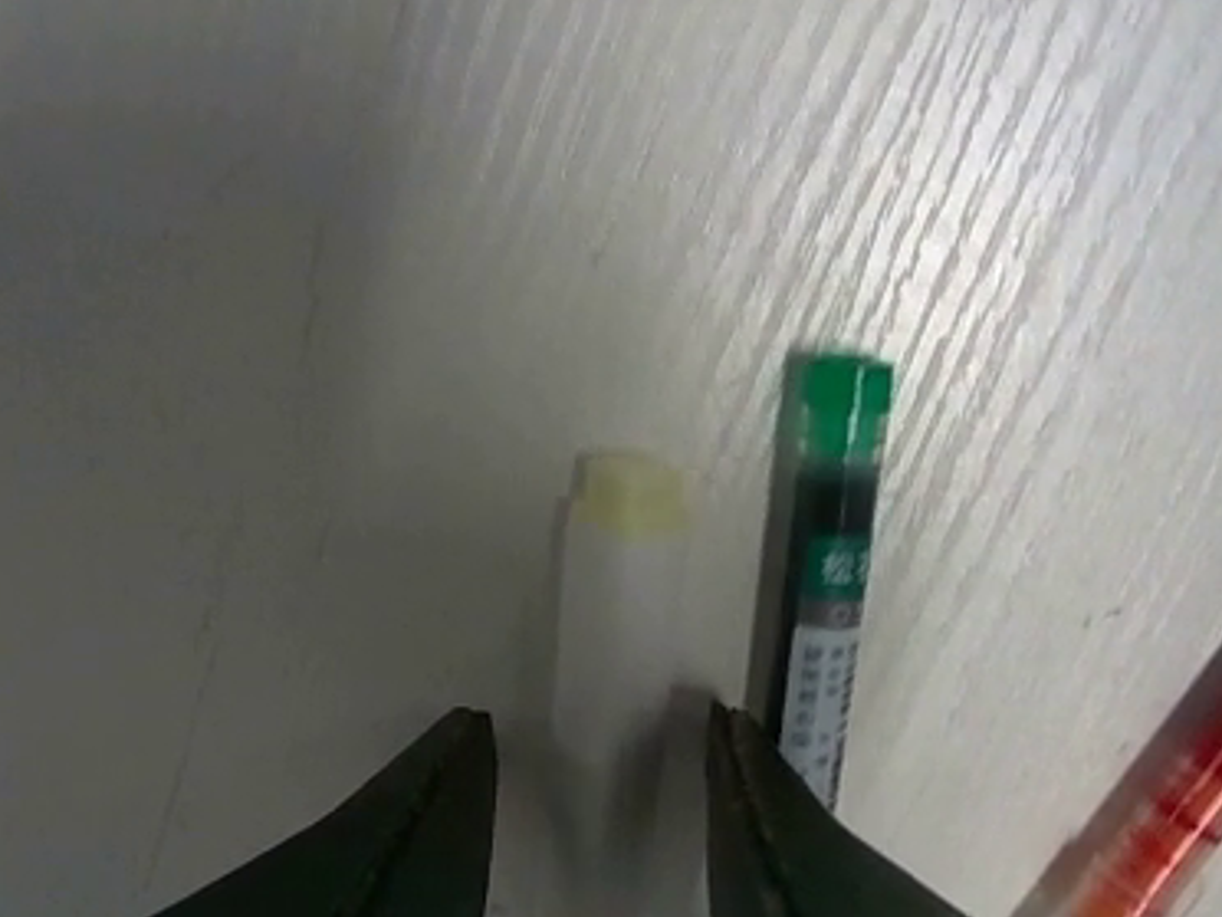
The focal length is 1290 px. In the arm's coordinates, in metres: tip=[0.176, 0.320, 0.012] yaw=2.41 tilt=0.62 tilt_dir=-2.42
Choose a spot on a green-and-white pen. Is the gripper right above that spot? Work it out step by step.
Green-and-white pen: pixel (826, 576)
Spot straight below the gripper: (596, 733)
Offset right in the image ≈ 0.024 m
Offset up in the image ≈ 0.021 m
Image right, in the arm's axes = (cos(yaw), sin(yaw)) = (cos(2.41), sin(2.41)) = (-0.744, 0.668)
Image up, in the arm's axes = (-sin(yaw), cos(yaw)) = (-0.668, -0.744)
Move = offset right · image right + offset up · image up = 0.024 · (-0.744, 0.668) + 0.021 · (-0.668, -0.744) = (-0.032, 0.000) m
New position = tip + move = (0.176, 0.320) + (-0.032, 0.000) = (0.144, 0.320) m
Distance to move = √((-0.032)² + 0.000²) = 0.032 m
Lined up (within 0.02 m)? 0.032 ≥ 0.02, so no
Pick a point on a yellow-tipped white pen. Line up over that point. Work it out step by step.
Yellow-tipped white pen: pixel (606, 626)
Spot straight below the gripper: (596, 733)
Offset right in the image ≈ 0.001 m
Offset up in the image ≈ 0.013 m
Image right, in the arm's axes = (cos(yaw), sin(yaw)) = (cos(2.41), sin(2.41)) = (-0.744, 0.668)
Image up, in the arm's axes = (-sin(yaw), cos(yaw)) = (-0.668, -0.744)
Move = offset right · image right + offset up · image up = 0.001 · (-0.744, 0.668) + 0.013 · (-0.668, -0.744) = (-0.009, -0.009) m
New position = tip + move = (0.176, 0.320) + (-0.009, -0.009) = (0.167, 0.311) m
Distance to move = √((-0.009)² + (-0.009)²) = 0.013 m
Lined up before moving (within 0.02 m)? 0.013 < 0.02, so yes
